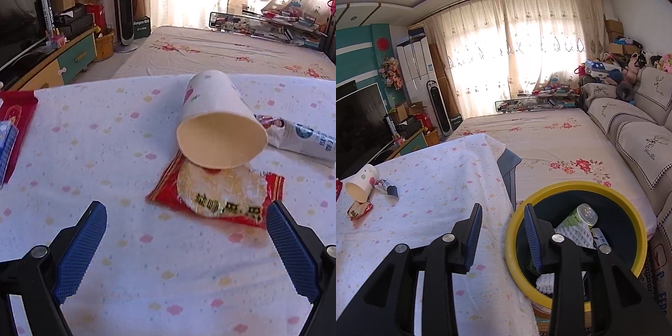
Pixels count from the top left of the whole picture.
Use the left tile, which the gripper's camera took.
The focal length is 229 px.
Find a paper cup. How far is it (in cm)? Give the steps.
Pixel: (219, 127)
Edges: (179, 148), (244, 102)
Apparent size = √((244 - 179)² + (148 - 102)²) = 80 px
Real size ≈ 6.6 cm
Depth = focal length · real size / apparent size = 229 · 6.6 / 80 = 18.9 cm
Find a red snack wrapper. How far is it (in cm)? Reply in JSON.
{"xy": [218, 194], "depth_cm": 19.0}
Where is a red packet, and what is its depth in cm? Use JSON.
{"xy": [16, 114], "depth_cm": 23.6}
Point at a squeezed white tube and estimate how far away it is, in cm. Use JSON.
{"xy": [304, 140], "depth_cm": 21.2}
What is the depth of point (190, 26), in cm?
235.7
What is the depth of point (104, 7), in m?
1.816
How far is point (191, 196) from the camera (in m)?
0.182
